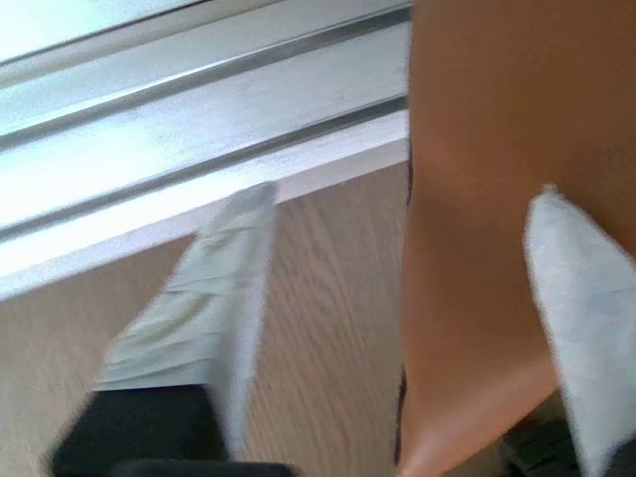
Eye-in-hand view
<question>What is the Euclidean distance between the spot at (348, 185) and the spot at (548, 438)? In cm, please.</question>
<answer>26.5 centimetres</answer>
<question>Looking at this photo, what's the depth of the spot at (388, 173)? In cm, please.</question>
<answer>35.8 centimetres</answer>
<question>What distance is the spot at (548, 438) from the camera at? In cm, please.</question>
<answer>42.8 centimetres</answer>
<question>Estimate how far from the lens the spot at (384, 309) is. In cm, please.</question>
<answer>42.0 centimetres</answer>
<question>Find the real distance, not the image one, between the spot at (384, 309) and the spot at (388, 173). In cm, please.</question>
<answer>11.5 centimetres</answer>
